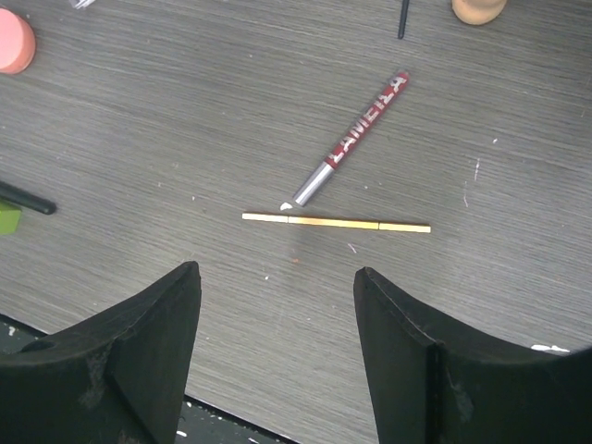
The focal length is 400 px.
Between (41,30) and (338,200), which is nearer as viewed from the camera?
(338,200)

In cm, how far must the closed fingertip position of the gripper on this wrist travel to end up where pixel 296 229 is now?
18.9

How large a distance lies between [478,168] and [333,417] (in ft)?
0.773

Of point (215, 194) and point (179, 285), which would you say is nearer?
point (179, 285)

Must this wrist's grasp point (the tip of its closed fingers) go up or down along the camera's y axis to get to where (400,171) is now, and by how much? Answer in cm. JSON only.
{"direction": "up", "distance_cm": 6.0}

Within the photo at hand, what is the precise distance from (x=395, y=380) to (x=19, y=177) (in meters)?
0.414

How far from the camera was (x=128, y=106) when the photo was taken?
0.358m

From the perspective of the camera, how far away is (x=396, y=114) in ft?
1.055

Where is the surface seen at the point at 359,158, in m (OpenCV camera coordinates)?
(0.051, -0.051, 0.327)

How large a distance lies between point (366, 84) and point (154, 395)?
29.0 centimetres

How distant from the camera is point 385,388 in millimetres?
105

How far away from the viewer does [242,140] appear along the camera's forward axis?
34.2 cm

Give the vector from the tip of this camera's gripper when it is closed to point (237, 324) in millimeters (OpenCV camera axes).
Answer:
(-44, 70, 199)

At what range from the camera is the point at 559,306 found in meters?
0.307

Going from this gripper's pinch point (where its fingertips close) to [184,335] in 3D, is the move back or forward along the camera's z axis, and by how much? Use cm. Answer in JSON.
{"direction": "back", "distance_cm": 2.5}

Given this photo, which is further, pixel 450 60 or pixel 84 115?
pixel 84 115

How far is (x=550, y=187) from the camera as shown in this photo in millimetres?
306

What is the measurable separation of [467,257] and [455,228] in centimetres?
2.4

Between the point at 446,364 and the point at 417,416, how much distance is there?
0.067 feet

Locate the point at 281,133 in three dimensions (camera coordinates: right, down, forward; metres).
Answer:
(-0.012, -0.074, 0.337)

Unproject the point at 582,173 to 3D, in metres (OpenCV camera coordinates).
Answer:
(0.213, -0.036, 0.302)

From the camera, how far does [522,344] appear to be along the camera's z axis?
0.312 meters

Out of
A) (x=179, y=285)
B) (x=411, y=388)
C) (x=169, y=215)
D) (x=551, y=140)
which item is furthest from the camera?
(x=169, y=215)

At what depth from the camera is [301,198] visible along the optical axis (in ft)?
1.067

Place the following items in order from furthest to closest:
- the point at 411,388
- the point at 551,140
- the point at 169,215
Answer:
the point at 169,215 > the point at 551,140 > the point at 411,388

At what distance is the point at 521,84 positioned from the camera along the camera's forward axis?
1.006ft

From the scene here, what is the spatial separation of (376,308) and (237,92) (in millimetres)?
275
